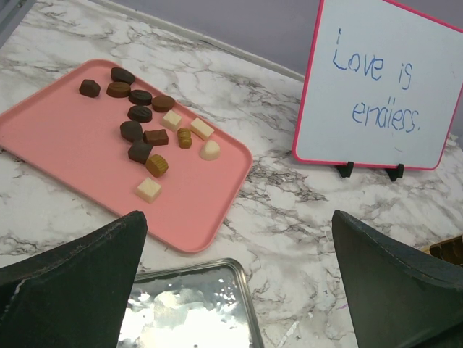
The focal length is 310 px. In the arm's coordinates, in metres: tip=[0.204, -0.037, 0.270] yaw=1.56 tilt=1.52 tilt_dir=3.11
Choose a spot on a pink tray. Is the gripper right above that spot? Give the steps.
Pink tray: at (57, 130)
Spot straight below the gripper: (147, 326)
Gap right in the image ≈ -0.161 m
Gap up in the image ≈ 0.227 m
Image right, in the arm's axes = (cos(yaw), sin(yaw)) = (cos(1.56), sin(1.56)) = (0.011, 1.000)
Image up, in the arm's axes = (-sin(yaw), cos(yaw)) = (-1.000, 0.011)
Move = gap right × image right + gap up × image up = -0.161 × (0.011, 1.000) + 0.227 × (-1.000, 0.011) = (-0.229, -0.159) m
Goal = tip + move = (0.204, -0.037) + (-0.229, -0.159) = (-0.025, -0.196) m
Distance to move = √((-0.229)² + (-0.159)²) = 0.279 m
Lined up (within 0.02 m)? 0.279 ≥ 0.02, so no
